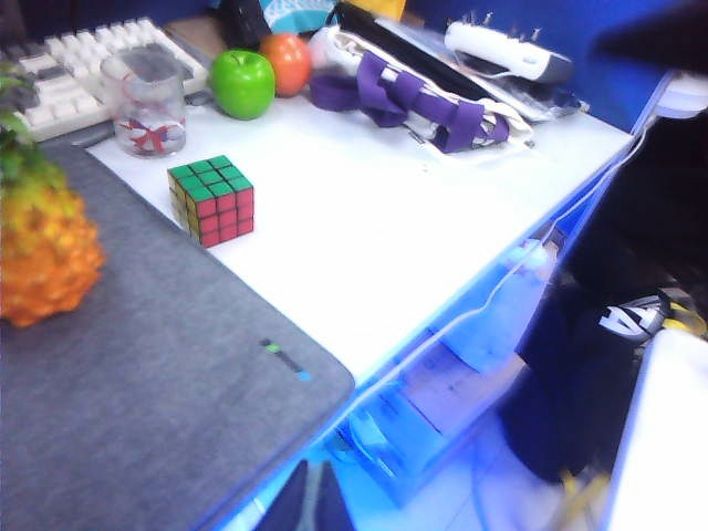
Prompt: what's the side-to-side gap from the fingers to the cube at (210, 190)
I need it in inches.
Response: left 5 inches

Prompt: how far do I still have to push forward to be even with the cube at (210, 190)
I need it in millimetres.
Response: about 359 millimetres

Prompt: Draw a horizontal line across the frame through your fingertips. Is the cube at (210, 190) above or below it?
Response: above

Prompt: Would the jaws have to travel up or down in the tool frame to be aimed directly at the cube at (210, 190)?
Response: down

